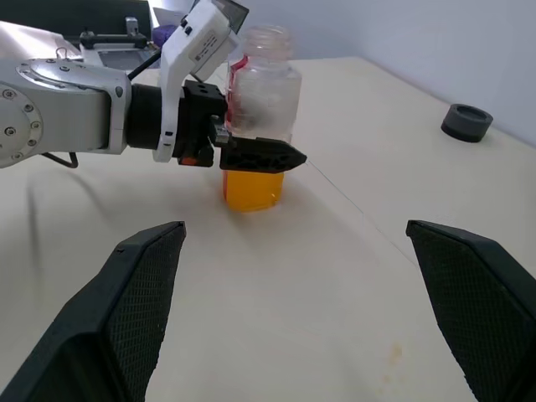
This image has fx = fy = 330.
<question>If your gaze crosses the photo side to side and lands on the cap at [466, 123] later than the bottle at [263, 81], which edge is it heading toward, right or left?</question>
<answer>Right.</answer>
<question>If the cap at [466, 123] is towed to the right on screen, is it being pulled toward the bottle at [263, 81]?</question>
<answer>No.</answer>
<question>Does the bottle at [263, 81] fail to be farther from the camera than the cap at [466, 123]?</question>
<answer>Yes.</answer>
